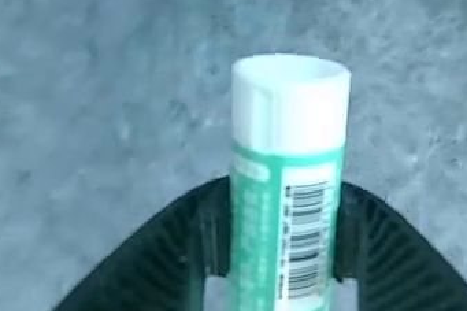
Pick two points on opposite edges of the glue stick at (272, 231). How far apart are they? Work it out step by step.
Actual size ≈ 1.9 cm
Edges: (233, 230), (333, 234)
Apparent size = √((333 - 233)² + (234 - 230)²) = 100 px
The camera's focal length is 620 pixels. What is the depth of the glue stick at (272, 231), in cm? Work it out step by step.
Depth = focal length × actual size / apparent size = 620 × 1.9 / 100 = 11.8 cm
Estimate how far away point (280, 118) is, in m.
0.11
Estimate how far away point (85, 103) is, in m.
0.18
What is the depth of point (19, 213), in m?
0.19
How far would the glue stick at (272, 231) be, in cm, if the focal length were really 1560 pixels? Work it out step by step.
Depth = focal length × actual size / apparent size = 1560 × 1.9 / 100 = 29.6 cm
